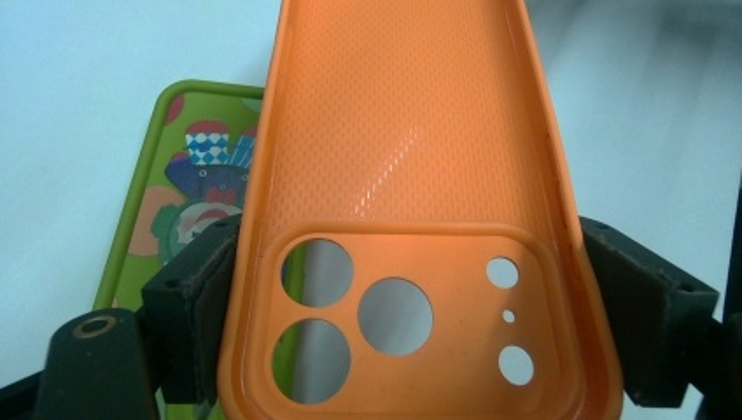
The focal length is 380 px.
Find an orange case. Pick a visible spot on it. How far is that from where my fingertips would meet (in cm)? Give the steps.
Where the fingertips would meet: pixel (403, 235), depth ≈ 11.4 cm
Orange case: pixel (410, 167), depth ≈ 9.1 cm
Ahead = object depth - fingertip depth = 9.1 - 11.4 = -2.3 cm
Right of the fingertips ≈ 0.0 cm
Down from the fingertips ≈ -1.8 cm
Distance = √(ahead² + right² + down²) = √((-2.3)² + 0.0² + (-1.8)²) = 2.9 cm
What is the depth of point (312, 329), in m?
0.16
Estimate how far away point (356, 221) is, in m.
0.08
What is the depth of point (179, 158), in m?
0.17
